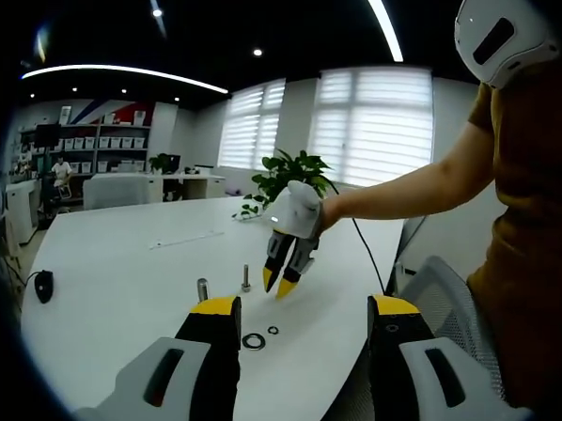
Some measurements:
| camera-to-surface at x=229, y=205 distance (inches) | 48.8 |
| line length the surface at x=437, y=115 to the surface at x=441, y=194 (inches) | 83.6 |
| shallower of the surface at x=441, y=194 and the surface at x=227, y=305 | surface at x=227, y=305 |
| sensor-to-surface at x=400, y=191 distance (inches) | 11.1 |
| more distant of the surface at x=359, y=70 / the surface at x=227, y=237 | surface at x=359, y=70 |
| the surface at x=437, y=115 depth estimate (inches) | 57.6 |
